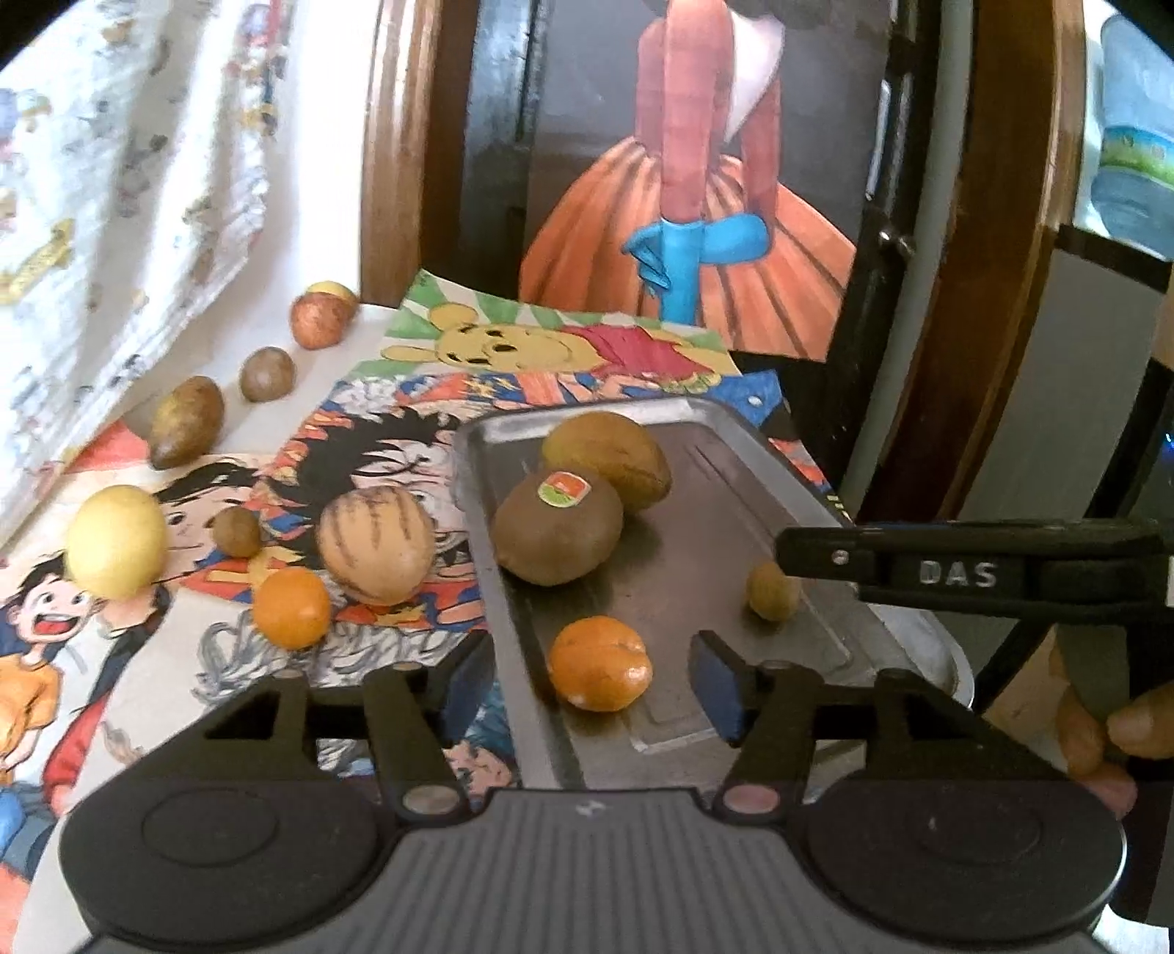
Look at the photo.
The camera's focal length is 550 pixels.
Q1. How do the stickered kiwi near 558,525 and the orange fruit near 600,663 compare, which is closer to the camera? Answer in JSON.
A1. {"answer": "orange fruit"}

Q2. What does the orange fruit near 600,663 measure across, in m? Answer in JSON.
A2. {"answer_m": 0.037}

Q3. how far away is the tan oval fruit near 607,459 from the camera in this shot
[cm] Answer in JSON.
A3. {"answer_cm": 27.3}

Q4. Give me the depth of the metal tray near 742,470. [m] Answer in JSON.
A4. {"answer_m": 0.346}

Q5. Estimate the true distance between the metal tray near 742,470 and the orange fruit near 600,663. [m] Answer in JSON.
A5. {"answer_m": 0.201}

